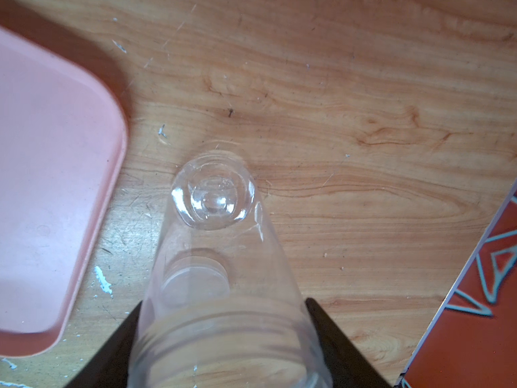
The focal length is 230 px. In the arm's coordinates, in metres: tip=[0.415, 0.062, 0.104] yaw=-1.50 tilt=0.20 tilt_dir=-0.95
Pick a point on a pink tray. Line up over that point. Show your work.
Pink tray: at (21, 133)
Spot straight below the gripper: (210, 210)
Gap right in the picture ≈ -0.113 m
Gap up in the picture ≈ 0.057 m
Picture right, in the arm's axes = (cos(yaw), sin(yaw)) = (cos(-1.50), sin(-1.50)) = (0.071, -0.997)
Picture up, in the arm's axes = (-sin(yaw), cos(yaw)) = (0.997, 0.071)
Move = gap right × picture right + gap up × picture up = -0.113 × (0.071, -0.997) + 0.057 × (0.997, 0.071) = (0.049, 0.117) m
New position = tip + move = (0.415, 0.062) + (0.049, 0.117) = (0.464, 0.179) m
Distance to move = √(0.049² + 0.117²) = 0.127 m
Already lined up (within 0.02 m)? 0.127 ≥ 0.02, so no
